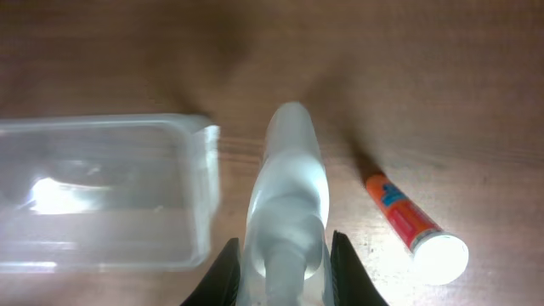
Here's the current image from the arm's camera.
Estimate the white cap at (440, 251)'s real width, not how big it looks in the image. In cm, please. Format: JSON
Answer: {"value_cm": 3.4}
When you look at this photo, can you tell me which of the two, the white bottle at (299, 257) or the white cap at (440, 251), is positioned farther away from the camera that took it? Format: JSON
Answer: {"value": "white cap"}
